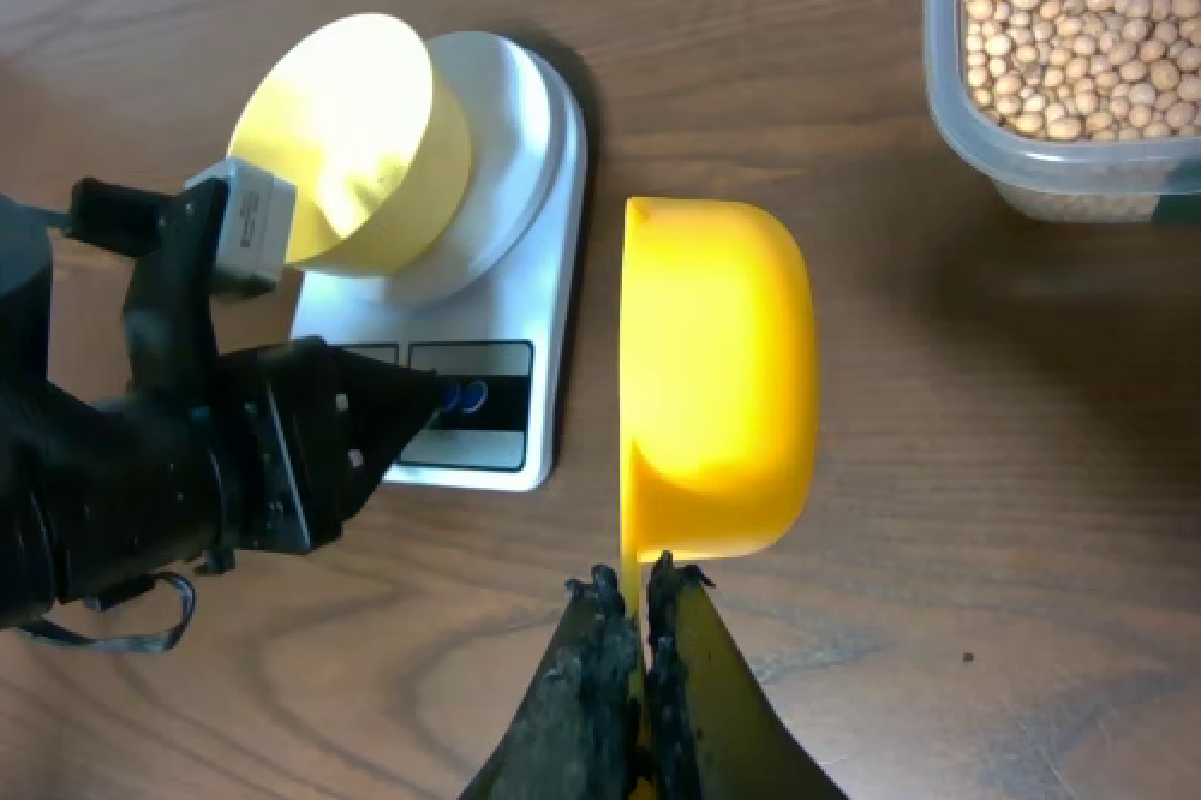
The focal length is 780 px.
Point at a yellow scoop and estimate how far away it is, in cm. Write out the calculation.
Position in the image: (721, 347)
Endpoints: (719, 203), (719, 556)
Size in pixels = 556 - 203 = 353 px
Actual size: about 4.8 cm
Distance = focal length * actual size / size in pixels = 780 * 4.8 / 353 = 10.6 cm
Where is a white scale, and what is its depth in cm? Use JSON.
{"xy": [464, 318], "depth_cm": 34.7}
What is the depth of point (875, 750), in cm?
25.0
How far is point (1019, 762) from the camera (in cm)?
23.3
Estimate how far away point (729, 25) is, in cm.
36.0
